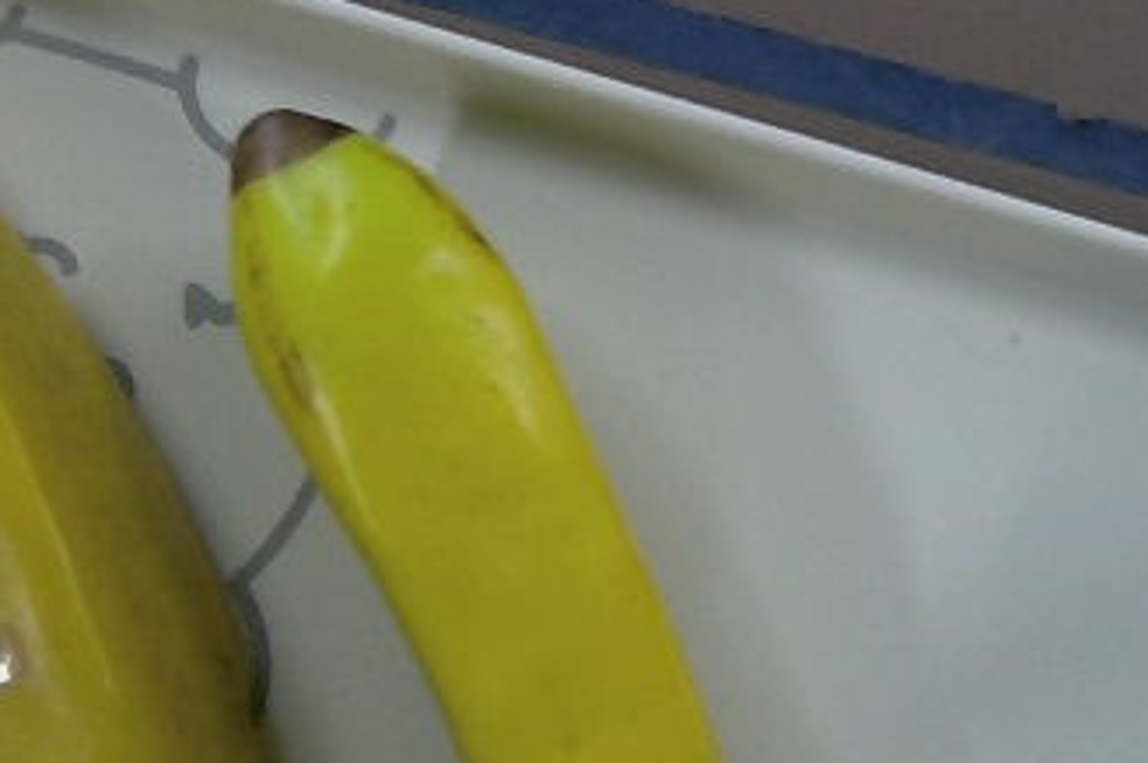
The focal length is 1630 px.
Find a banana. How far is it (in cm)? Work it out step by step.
Position in the image: (400, 358)
Opposite edges: (398, 612), (623, 524)
Size in pixels = √((623 - 398)² + (612 - 524)²) = 242 px
Actual size ≈ 2.7 cm
Distance from the camera = focal length · actual size / size in pixels = 1630 · 2.7 / 242 = 18.2 cm
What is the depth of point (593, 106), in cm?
22.6
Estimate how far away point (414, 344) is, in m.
0.19
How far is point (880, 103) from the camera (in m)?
0.23
